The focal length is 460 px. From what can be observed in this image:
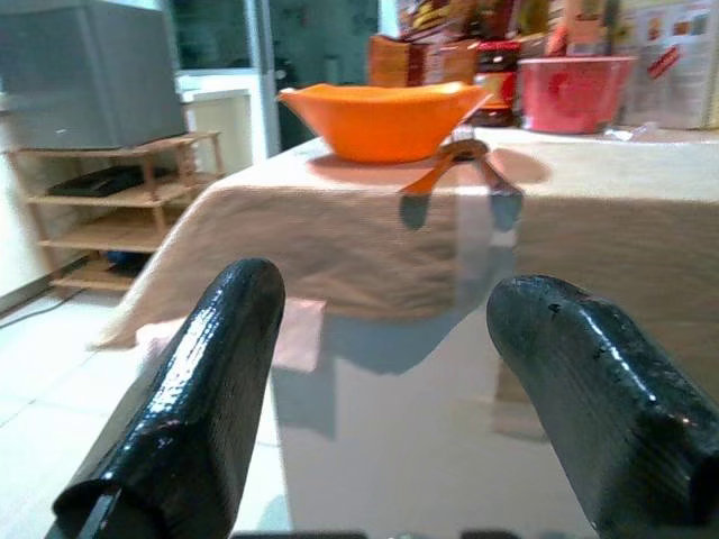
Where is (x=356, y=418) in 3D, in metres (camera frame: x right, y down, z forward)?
(-0.001, 0.149, 0.440)

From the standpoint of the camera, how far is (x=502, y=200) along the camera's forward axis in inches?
11.67

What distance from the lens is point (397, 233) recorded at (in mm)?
314

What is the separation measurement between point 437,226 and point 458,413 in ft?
0.617

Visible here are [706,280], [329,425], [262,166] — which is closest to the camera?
[706,280]

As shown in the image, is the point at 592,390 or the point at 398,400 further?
the point at 398,400

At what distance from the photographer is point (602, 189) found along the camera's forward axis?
11.74 inches

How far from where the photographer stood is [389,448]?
44.7 cm

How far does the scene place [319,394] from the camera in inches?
17.29

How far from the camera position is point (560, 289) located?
0.273 ft

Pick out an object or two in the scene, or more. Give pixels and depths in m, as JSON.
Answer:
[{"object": "brown-handled utensil", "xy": [433, 170], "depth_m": 0.351}, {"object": "red plastic container", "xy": [573, 92], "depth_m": 0.523}, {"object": "beige cloth", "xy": [338, 241], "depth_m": 0.330}]

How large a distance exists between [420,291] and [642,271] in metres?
0.143

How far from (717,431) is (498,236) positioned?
0.258 m

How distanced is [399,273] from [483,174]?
0.101 meters

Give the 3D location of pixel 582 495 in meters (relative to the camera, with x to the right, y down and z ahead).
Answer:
(0.037, 0.039, 0.076)

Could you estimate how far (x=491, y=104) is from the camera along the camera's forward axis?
2.089 ft

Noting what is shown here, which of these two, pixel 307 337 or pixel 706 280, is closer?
pixel 706 280

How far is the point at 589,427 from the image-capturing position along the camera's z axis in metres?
0.070
